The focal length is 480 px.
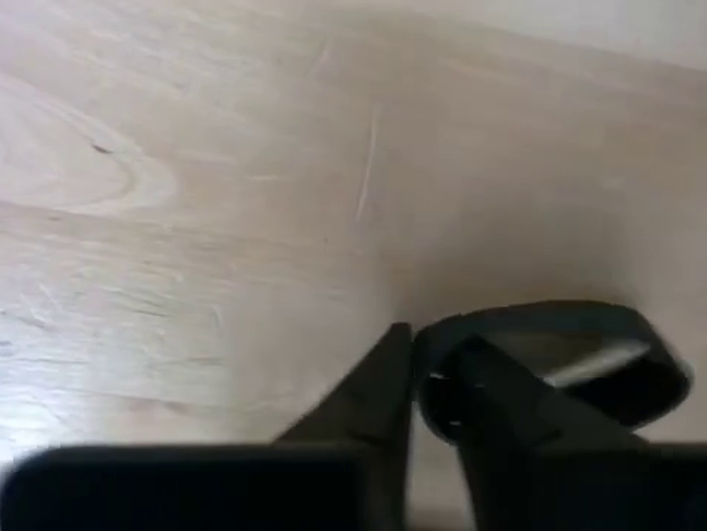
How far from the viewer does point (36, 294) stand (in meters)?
0.105

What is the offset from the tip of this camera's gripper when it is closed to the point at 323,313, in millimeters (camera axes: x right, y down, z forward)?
(-25, -8, -5)

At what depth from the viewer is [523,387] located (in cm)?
7.2

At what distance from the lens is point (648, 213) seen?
0.089 m

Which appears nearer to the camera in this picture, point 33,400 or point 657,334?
point 657,334

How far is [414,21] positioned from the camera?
0.255 feet

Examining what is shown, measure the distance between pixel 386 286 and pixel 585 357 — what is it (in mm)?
44

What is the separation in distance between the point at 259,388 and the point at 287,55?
7.2 centimetres

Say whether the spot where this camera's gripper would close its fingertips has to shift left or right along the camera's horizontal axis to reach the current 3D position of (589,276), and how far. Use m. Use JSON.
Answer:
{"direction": "right", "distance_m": 0.030}

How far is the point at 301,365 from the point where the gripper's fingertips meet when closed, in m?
0.031

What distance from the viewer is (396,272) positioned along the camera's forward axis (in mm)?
98

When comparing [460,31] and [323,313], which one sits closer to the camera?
[460,31]

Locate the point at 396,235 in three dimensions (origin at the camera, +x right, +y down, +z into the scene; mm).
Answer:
(9, -6, 94)

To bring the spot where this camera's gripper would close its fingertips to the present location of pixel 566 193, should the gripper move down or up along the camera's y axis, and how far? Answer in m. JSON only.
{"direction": "up", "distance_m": 0.032}

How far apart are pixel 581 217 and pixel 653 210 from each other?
0.014 meters

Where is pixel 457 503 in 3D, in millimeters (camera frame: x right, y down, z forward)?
(28, 64, 126)

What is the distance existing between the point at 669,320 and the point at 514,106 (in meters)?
0.059

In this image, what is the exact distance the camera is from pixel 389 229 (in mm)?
94

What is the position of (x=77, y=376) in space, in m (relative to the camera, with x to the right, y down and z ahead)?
(-0.063, 0.026, 0.114)

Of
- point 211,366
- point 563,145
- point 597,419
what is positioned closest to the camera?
point 597,419

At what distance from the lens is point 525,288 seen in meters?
0.098

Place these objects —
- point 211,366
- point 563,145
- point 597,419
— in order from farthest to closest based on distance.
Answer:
point 211,366 > point 563,145 > point 597,419

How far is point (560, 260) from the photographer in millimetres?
95

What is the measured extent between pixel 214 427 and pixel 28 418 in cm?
4.4

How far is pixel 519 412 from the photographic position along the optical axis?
0.212 feet

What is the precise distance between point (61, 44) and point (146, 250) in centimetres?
3.8

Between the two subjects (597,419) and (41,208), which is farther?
(41,208)
